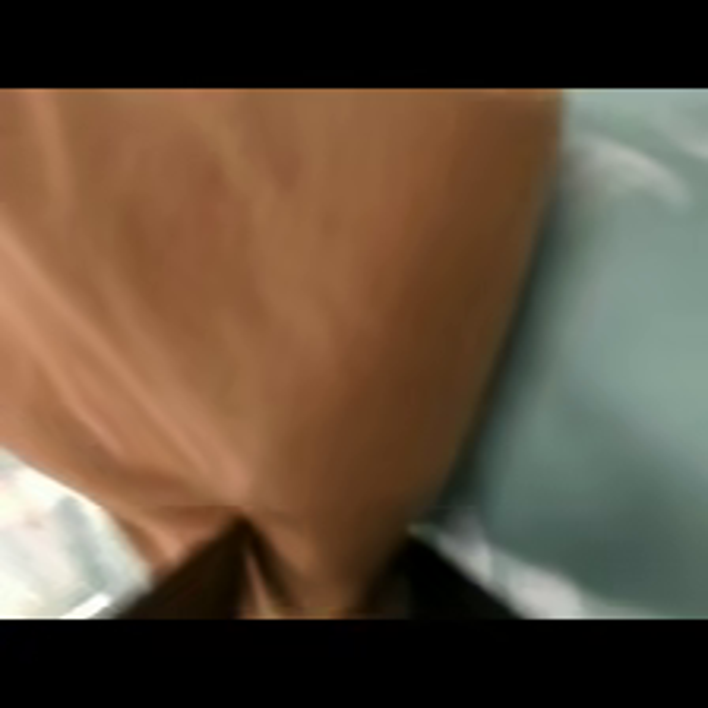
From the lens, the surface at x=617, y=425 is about 11.4 centimetres away.
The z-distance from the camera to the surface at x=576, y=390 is 11.7 centimetres.
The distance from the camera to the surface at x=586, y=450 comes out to 12.1 centimetres.
